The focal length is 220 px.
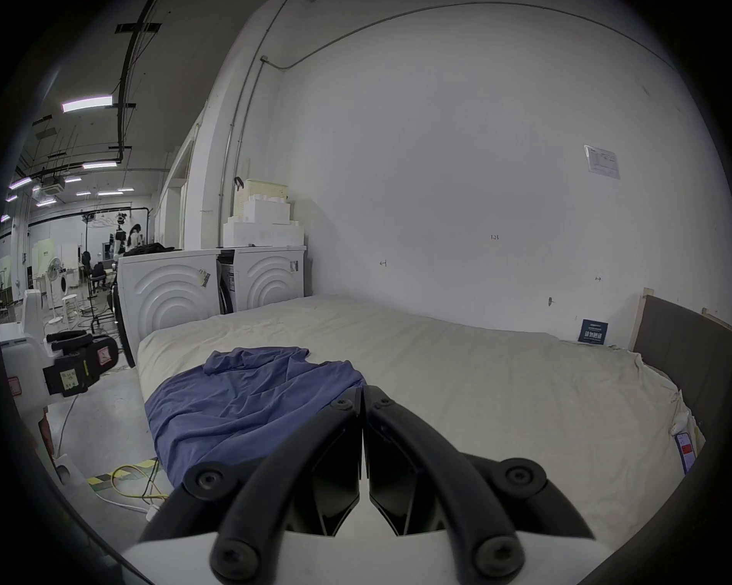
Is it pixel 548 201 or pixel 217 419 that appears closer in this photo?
pixel 217 419

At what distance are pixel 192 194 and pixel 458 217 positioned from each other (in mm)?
2490

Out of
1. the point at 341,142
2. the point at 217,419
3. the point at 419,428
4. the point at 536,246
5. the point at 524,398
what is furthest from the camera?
the point at 341,142

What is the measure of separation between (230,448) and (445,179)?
4.478ft

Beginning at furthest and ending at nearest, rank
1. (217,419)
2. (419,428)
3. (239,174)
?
(239,174)
(217,419)
(419,428)

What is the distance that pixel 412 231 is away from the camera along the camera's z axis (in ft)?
3.97

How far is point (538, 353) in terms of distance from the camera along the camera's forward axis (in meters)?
0.65

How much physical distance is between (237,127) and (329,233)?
1570 mm

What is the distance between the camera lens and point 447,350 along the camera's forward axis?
0.73 m

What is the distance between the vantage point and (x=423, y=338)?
838 millimetres

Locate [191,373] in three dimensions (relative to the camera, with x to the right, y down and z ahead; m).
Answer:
(-0.490, 0.228, 0.458)

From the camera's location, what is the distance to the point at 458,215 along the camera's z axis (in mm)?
1054

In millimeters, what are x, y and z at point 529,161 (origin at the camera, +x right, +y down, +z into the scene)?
(842, -679, 780)

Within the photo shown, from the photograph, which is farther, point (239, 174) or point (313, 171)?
point (239, 174)

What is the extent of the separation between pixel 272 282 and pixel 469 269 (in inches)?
46.54

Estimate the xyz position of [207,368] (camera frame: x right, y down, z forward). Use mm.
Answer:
(-440, 211, 481)

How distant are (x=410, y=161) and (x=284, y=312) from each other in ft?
3.66

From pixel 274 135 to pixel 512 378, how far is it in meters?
2.72

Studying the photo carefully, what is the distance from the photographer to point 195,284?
89.4cm

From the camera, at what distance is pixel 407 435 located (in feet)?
0.21

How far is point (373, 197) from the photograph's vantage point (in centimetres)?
131.5

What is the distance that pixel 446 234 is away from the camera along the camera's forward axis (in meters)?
1.10

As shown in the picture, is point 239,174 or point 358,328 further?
point 239,174
